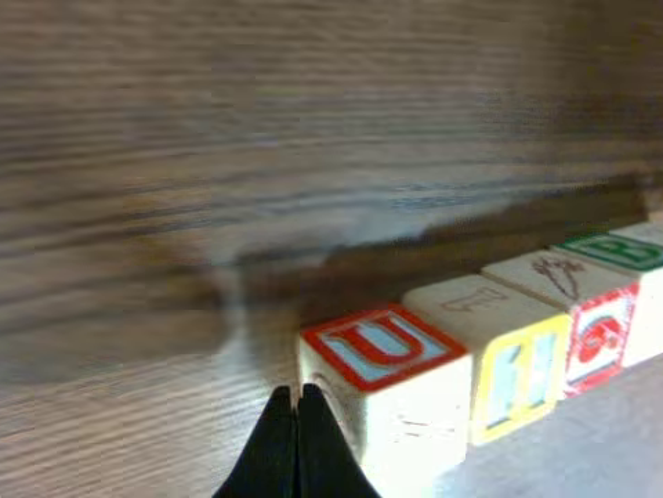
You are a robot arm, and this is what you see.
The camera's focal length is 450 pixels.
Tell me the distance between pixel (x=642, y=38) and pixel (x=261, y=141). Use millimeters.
My estimate is 135 millimeters.
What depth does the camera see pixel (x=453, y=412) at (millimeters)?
Close to 103 millimeters.
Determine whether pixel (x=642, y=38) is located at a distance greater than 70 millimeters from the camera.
yep
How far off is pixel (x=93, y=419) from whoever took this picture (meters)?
Depth: 0.094 meters.
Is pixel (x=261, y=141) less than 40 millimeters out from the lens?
nope
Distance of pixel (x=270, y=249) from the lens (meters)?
0.104 meters from the camera.
